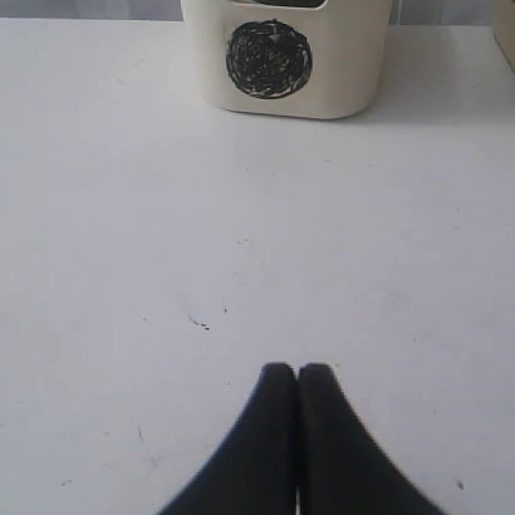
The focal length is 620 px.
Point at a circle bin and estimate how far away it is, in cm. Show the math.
Location: (288, 42)
Edge pixels: (191, 43), (383, 43)
Apparent size = 383 - 191 = 192 px
Actual size ≈ 14.8 cm
Distance = focal length * actual size / apparent size = 620 * 14.8 / 192 = 47.8 cm
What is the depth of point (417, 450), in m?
0.27
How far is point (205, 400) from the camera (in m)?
0.29
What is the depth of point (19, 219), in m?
0.40
